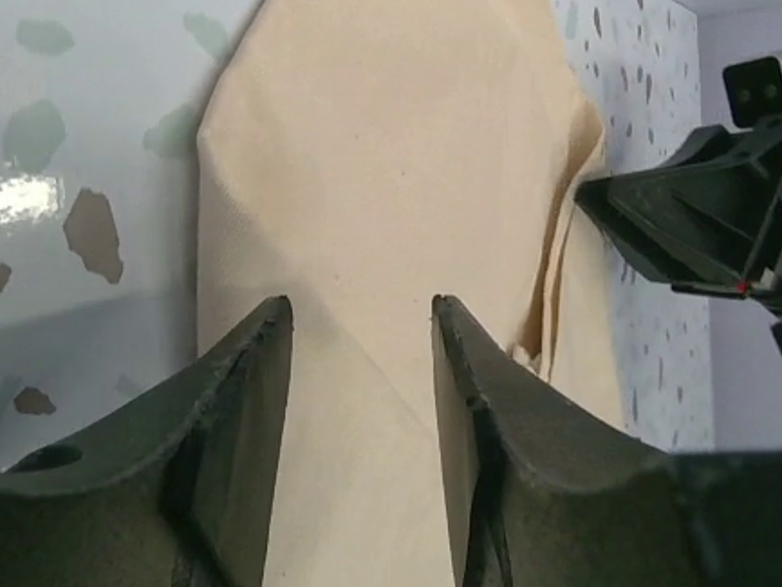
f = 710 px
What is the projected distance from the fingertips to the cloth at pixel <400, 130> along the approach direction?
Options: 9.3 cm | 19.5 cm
9.3 cm
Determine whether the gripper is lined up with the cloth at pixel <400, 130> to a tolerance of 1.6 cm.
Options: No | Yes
No
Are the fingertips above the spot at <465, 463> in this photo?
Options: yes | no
yes
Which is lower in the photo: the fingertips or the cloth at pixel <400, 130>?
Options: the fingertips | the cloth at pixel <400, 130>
the fingertips
